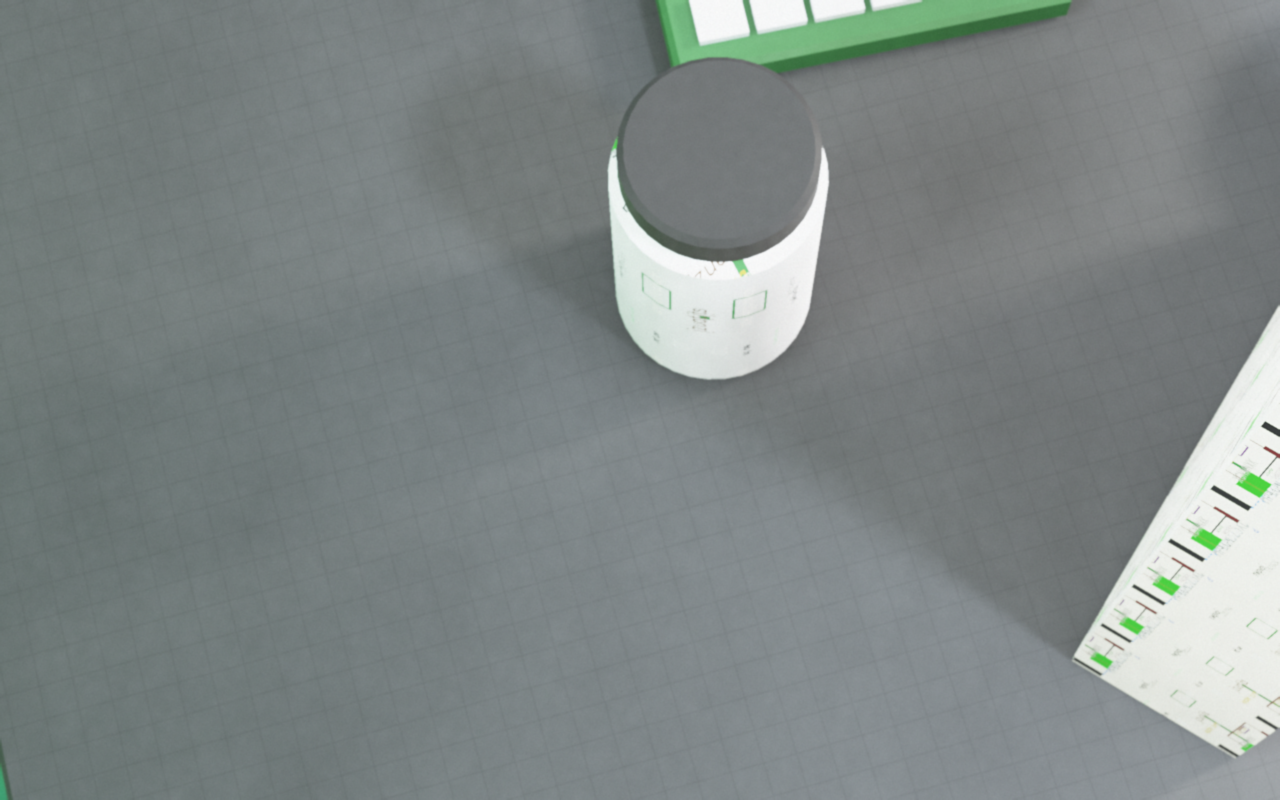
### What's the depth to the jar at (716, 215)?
26.4 inches

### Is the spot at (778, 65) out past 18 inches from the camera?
Yes

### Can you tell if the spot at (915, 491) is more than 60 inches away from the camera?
No

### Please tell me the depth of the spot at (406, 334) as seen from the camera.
30.9 inches

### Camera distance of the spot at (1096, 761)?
29.3 inches

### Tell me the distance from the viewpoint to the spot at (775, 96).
26.8 inches

